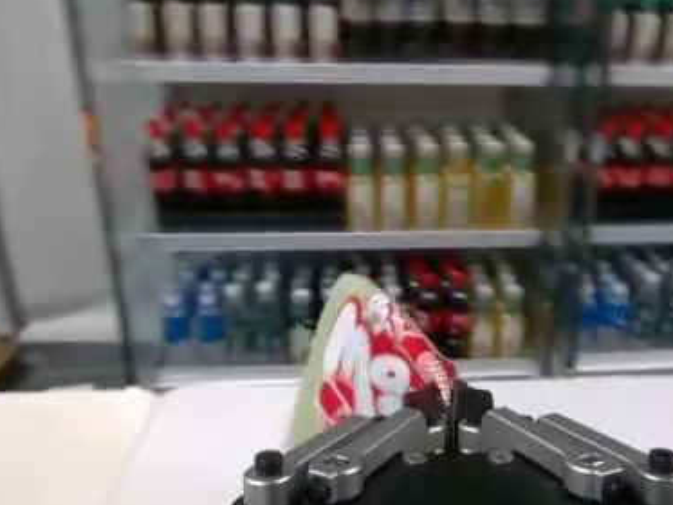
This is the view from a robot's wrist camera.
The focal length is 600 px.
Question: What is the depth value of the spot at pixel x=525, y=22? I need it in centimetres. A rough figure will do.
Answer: 122

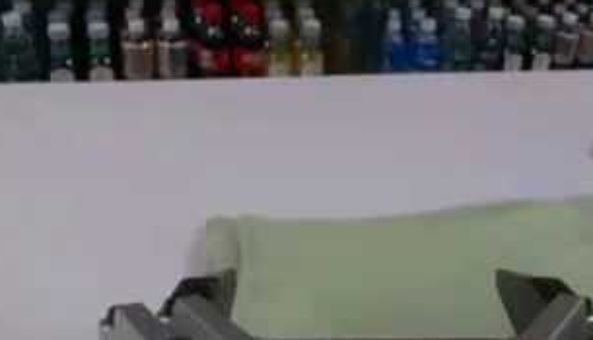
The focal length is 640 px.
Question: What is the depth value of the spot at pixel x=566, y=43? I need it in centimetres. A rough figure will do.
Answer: 146

